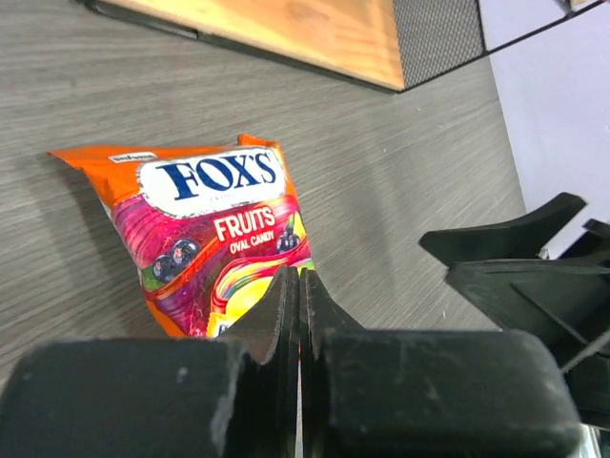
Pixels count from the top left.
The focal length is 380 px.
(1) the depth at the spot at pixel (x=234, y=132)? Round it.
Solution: Somewhere near 25 cm.
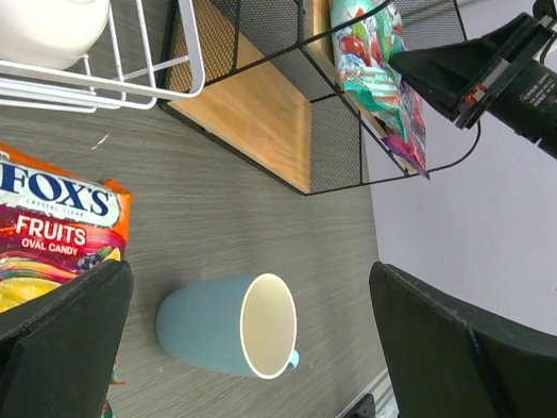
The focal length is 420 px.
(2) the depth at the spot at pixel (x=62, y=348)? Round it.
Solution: Somewhere near 9 cm.
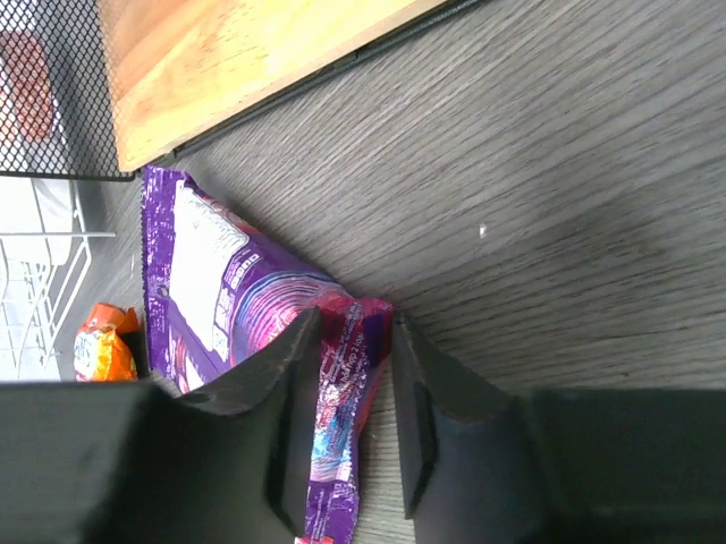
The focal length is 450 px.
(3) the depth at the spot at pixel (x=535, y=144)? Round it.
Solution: Somewhere near 11 cm.
